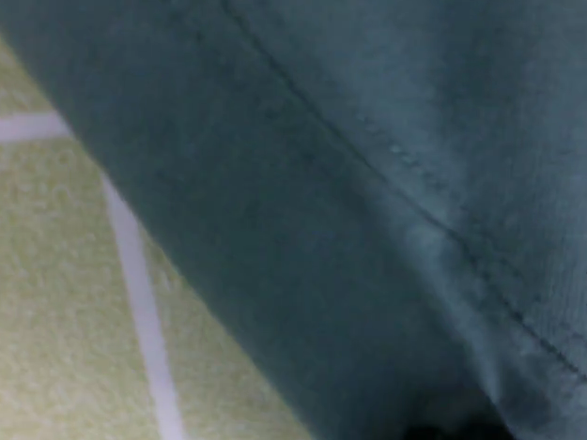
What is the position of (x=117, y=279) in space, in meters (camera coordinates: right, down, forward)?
(-0.020, 0.007, 0.104)

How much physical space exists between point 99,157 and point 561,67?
2.14 inches

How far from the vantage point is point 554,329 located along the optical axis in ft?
0.35

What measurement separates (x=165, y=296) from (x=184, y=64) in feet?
0.09

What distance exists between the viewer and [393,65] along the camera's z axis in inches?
3.91

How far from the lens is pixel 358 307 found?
0.11 metres

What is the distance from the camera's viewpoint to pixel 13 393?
0.11m

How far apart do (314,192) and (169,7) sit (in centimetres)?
2.6

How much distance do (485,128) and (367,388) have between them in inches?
1.45

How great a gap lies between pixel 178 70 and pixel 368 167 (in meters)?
0.02

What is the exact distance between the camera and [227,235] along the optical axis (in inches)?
4.08

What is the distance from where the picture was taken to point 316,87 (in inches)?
3.93

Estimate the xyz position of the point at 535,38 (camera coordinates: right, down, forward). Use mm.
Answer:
(28, -21, 99)

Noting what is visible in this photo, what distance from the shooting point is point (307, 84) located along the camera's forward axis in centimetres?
10.0

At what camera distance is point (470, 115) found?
0.10 meters

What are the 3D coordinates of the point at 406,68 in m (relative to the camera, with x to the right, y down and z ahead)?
(0.013, -0.018, 0.099)

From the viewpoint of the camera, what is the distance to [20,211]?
0.329 ft
